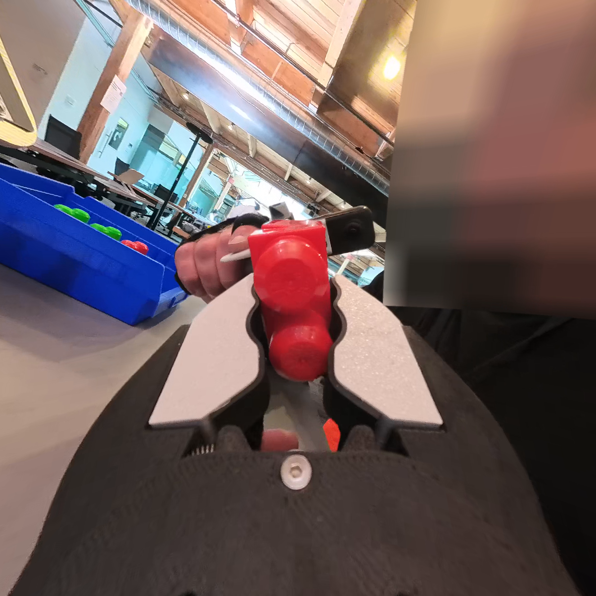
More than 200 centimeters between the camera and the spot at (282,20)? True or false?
True.
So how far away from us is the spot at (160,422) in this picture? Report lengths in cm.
6 centimeters.
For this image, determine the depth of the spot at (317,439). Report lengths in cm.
35 centimeters.
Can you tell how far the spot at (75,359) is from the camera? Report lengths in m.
0.25 meters.
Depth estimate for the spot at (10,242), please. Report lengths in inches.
12 inches.
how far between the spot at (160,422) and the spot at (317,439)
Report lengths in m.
0.33 meters.
